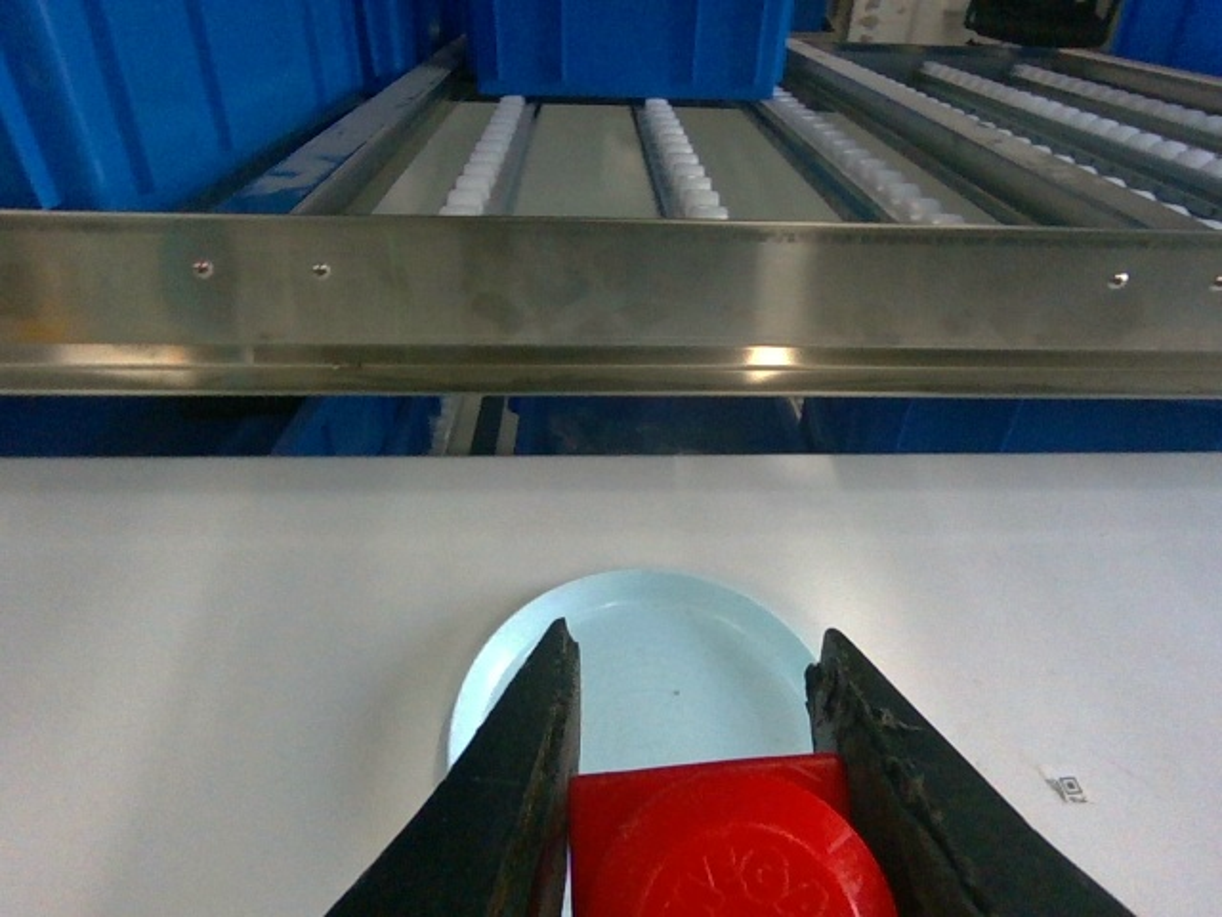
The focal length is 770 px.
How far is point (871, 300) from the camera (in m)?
0.405
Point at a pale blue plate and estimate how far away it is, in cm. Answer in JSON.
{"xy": [631, 583], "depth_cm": 41.9}
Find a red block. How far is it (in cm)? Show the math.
Position in the image: (736, 841)
Opposite edges: (569, 835), (860, 835)
Apparent size = 860 − 569 = 291 px
Real size ≈ 2.8 cm
Depth = focal length × real size / apparent size = 770 × 2.8 / 291 = 7.4 cm
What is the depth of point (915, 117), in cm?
68.5
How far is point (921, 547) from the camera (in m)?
0.473
